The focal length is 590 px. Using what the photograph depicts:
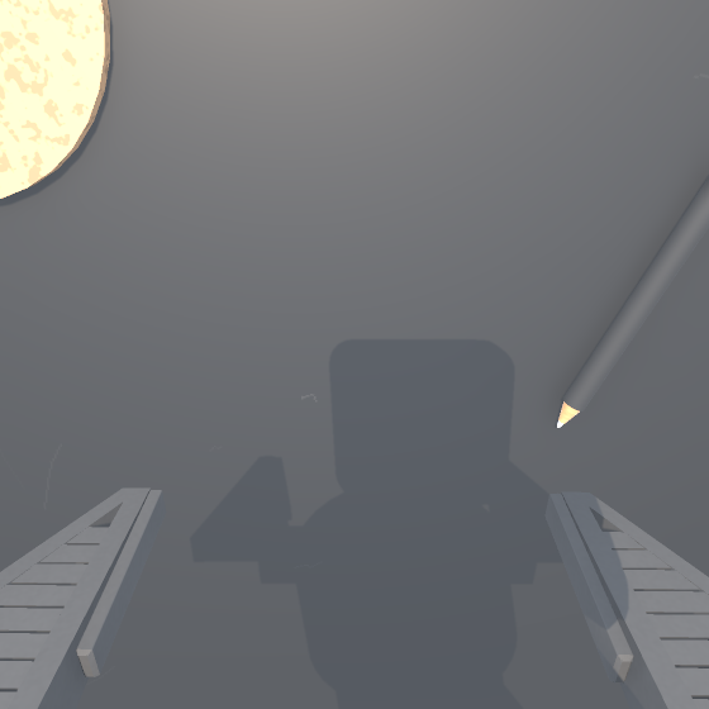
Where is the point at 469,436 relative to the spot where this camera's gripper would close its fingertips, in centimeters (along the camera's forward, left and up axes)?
(9.8, -3.7, -0.3)

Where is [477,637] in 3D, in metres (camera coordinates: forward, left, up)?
(0.235, -0.049, -0.113)

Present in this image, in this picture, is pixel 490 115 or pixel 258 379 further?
pixel 258 379

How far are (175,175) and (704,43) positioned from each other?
13.4 centimetres

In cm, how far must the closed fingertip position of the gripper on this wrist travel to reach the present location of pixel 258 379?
9.3

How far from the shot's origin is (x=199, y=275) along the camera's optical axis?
166 millimetres

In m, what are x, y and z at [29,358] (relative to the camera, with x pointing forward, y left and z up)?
(0.176, 0.097, -0.001)

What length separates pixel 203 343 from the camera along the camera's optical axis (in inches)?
6.89

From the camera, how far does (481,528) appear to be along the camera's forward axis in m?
0.210

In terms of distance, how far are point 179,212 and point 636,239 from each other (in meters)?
0.125

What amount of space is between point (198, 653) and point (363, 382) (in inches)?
5.48

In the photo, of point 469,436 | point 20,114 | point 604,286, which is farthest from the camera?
point 469,436

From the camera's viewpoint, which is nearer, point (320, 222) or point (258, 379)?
point (320, 222)

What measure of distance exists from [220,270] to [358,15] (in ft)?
0.239

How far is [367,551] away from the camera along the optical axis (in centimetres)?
21.3

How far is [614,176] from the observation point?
0.156 metres

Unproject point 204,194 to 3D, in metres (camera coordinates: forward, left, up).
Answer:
(0.156, 0.040, 0.042)

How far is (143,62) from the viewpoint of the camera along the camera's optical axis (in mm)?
142

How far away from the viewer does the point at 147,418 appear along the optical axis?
0.611ft

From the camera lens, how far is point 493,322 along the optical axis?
174 millimetres

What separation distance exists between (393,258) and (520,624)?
159 millimetres

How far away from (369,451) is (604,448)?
0.256ft

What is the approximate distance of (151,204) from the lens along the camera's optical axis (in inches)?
6.17

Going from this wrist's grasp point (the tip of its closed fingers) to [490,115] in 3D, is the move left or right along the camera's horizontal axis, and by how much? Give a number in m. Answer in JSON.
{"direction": "right", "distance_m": 0.034}

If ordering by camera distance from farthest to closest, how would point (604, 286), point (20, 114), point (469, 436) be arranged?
point (469, 436) → point (604, 286) → point (20, 114)

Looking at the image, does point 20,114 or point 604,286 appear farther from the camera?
point 604,286
